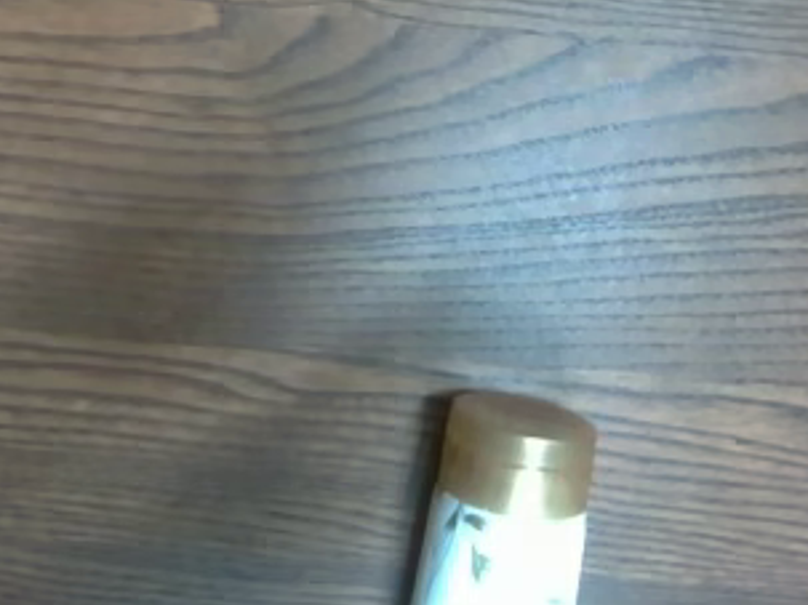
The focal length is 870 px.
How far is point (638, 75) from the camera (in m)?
0.315
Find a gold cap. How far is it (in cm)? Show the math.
Pixel: (516, 443)
Edge pixels: (443, 443), (593, 468)
Size in the image = √((593 − 443)² + (468 − 443)²) = 152 px
True size ≈ 4.7 cm
Distance = focal length × true size ÷ size in the image = 870 × 4.7 ÷ 152 = 26.9 cm
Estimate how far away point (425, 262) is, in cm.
30.8
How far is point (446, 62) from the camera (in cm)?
31.3
